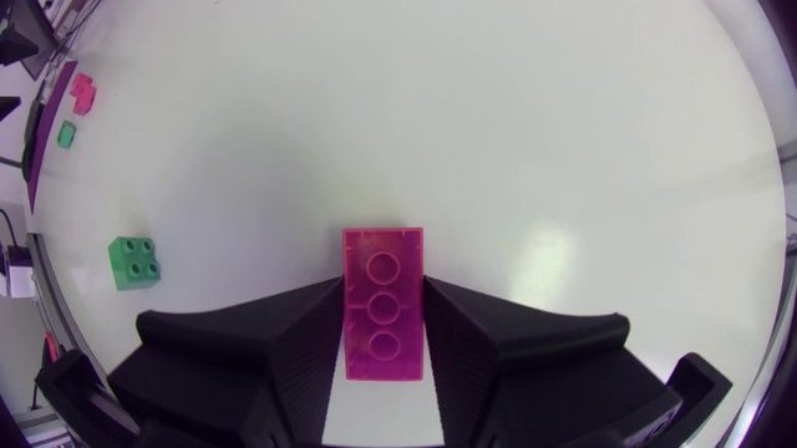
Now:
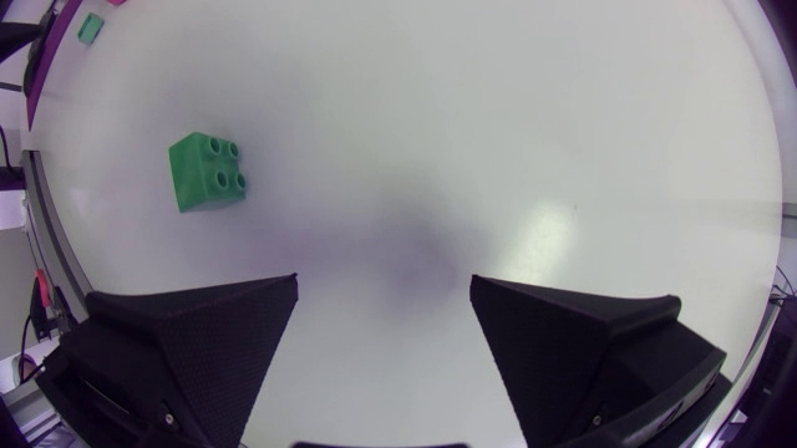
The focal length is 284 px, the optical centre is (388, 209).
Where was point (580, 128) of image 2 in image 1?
[402, 175]
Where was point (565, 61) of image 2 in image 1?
[382, 105]
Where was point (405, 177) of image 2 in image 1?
[241, 257]
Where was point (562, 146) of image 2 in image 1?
[377, 201]
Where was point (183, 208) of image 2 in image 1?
[119, 288]
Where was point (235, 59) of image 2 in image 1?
[146, 173]
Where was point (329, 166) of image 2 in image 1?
[198, 253]
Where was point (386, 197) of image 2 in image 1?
[232, 274]
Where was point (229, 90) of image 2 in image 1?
[144, 199]
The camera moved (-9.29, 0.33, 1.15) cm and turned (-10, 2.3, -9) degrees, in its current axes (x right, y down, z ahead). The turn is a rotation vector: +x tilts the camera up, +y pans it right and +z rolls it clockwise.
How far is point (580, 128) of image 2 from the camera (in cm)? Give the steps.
Match in image 1: (402, 175)
Lens distortion: too large to triangulate
Estimated depth ≈ 11.6 cm
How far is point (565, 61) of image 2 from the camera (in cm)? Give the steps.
Match in image 1: (382, 105)
Lens distortion: too large to triangulate
Estimated depth ≈ 11.4 cm
